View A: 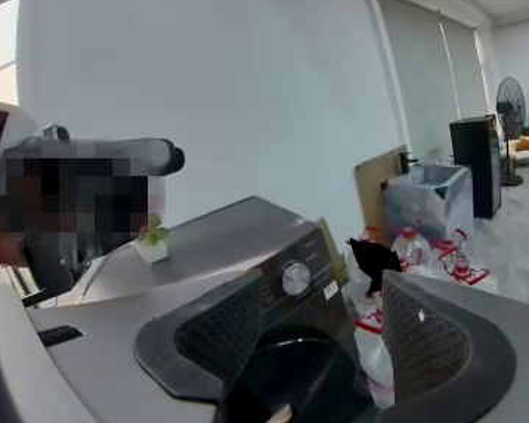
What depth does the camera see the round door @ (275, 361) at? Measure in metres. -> approx. 0.48 m
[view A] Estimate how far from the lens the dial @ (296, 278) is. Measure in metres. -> approx. 0.45 m
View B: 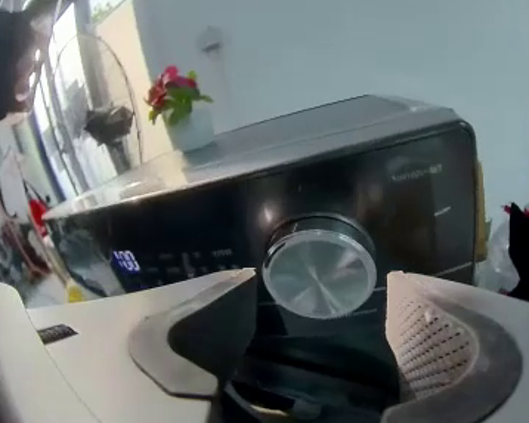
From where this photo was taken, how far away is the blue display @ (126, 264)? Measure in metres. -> approx. 0.21 m
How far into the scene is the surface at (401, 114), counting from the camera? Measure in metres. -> approx. 0.14 m
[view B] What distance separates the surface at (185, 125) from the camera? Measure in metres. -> approx. 0.37 m
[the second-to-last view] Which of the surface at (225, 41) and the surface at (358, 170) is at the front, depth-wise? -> the surface at (225, 41)
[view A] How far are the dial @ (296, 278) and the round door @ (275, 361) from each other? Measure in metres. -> approx. 0.21 m
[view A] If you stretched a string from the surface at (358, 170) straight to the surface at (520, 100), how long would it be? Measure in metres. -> approx. 2.99 m
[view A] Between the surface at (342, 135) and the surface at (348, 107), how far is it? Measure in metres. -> approx. 0.21 m
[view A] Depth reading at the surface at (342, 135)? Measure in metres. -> approx. 1.34 m
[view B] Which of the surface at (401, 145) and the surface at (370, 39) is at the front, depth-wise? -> the surface at (401, 145)
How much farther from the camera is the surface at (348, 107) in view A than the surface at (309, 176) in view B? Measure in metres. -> 1.20 m
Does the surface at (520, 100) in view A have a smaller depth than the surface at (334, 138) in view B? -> no
